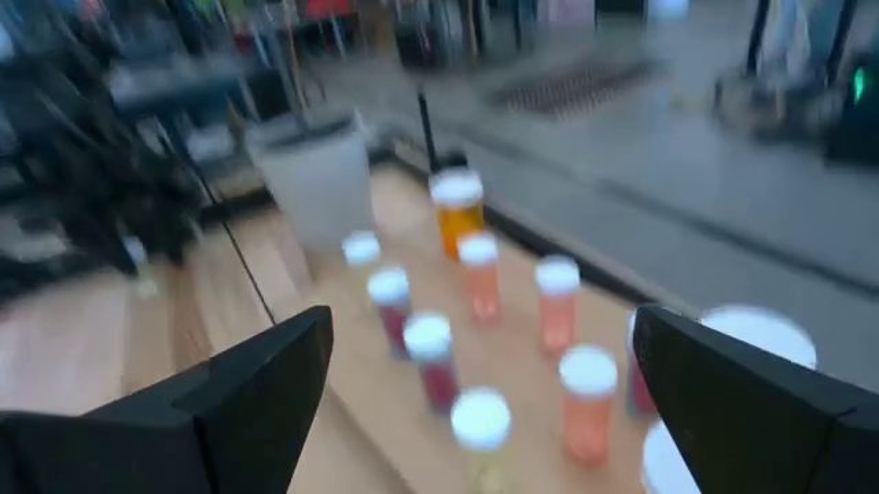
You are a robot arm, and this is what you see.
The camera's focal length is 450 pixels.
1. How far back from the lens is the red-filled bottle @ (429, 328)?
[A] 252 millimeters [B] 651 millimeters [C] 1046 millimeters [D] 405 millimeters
[A]
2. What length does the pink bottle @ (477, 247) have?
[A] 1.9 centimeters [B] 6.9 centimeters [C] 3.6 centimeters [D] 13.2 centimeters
[B]
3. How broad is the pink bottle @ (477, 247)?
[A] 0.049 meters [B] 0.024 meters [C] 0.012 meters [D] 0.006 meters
[B]
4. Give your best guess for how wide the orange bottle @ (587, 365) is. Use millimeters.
22 millimeters
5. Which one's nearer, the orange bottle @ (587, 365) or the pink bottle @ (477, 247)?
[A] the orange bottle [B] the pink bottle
[A]
